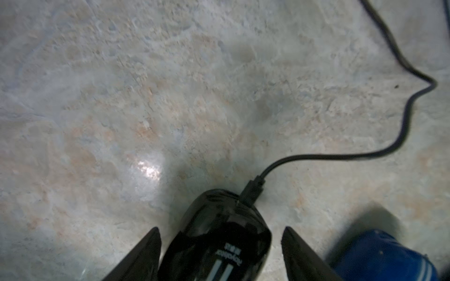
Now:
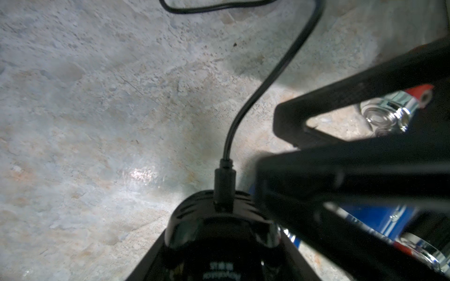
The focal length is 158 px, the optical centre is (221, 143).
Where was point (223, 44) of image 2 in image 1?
[386, 82]
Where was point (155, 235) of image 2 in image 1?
hidden
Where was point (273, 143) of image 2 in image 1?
[392, 199]
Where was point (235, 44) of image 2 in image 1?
[397, 86]
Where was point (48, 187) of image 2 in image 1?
[162, 156]
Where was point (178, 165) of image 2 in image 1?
[293, 184]
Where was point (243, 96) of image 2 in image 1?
[383, 139]
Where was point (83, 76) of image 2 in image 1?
[252, 61]
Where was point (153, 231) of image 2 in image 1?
hidden
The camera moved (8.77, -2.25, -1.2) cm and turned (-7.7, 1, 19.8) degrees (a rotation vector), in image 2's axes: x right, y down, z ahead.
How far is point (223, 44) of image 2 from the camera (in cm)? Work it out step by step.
Same point in image 1: (386, 82)
Lens distortion: small, but non-square pixels can throw off triangulation
Depth by eye ≈ 11.3 cm
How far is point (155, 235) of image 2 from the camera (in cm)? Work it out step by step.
Same point in image 1: hidden, so can't triangulate
Depth by eye ≈ 13.5 cm
